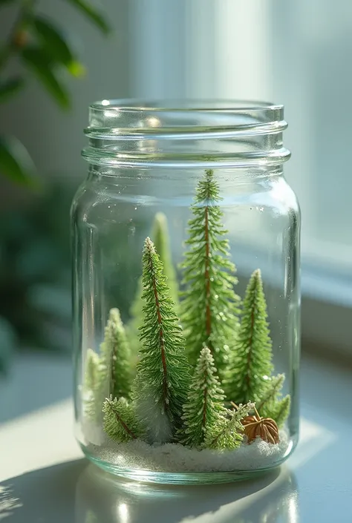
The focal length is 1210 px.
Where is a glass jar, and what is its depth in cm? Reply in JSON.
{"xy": [187, 290], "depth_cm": 44.5}
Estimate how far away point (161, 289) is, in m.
0.396
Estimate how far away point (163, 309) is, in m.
0.397
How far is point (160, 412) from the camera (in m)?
0.403
